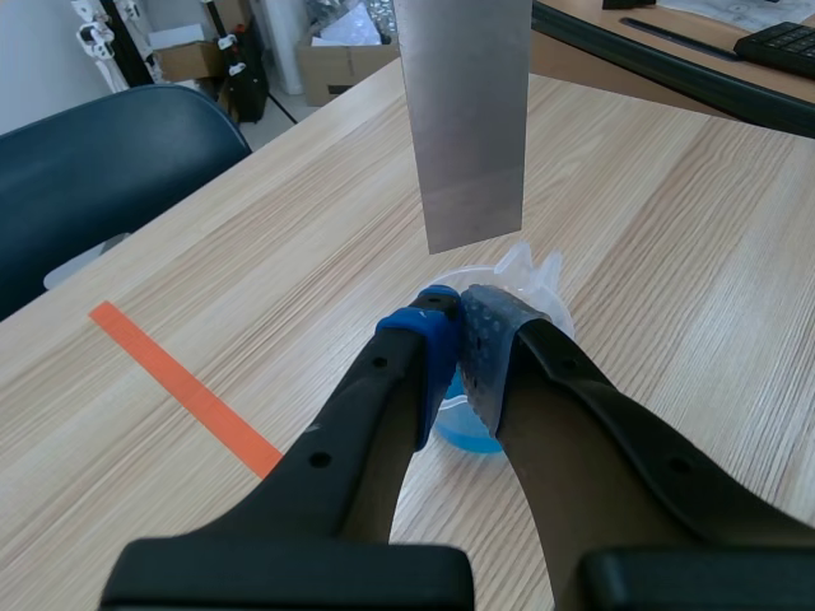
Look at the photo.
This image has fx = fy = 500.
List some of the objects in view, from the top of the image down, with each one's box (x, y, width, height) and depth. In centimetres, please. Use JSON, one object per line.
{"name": "metal plate", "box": [395, 0, 136, 253], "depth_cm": 18.5}
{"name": "black tripod", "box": [202, 0, 96, 125], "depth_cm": 171.9}
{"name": "black keyboard", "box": [734, 22, 81, 57], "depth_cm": 52.9}
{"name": "cardboard box", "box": [297, 36, 103, 70], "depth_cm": 173.4}
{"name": "cardboard box", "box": [155, 42, 72, 41], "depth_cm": 172.0}
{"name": "cardboard box", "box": [216, 80, 23, 43], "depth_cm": 177.7}
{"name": "dark blue chair", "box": [0, 85, 251, 235], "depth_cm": 53.4}
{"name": "clear plastic cup", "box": [430, 242, 144, 211], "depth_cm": 26.7}
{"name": "orange tape strip", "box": [89, 302, 192, 175], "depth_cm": 34.4}

